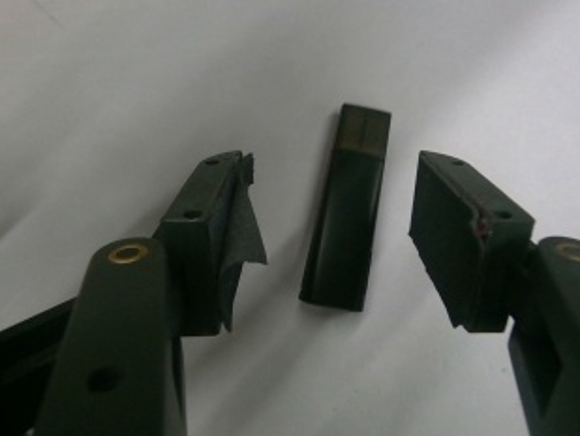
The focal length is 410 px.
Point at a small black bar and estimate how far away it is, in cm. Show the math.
Pixel: (348, 211)
Endpoints: (330, 305), (369, 110)
Apparent size = sqrt((369 - 330)^2 + (305 - 110)^2) = 199 px
Physical size ≈ 5.8 cm
Distance = focal length * physical size / apparent size = 410 * 5.8 / 199 = 11.9 cm
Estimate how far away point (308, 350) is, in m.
0.118
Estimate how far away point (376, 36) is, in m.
0.134
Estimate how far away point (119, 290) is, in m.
0.066
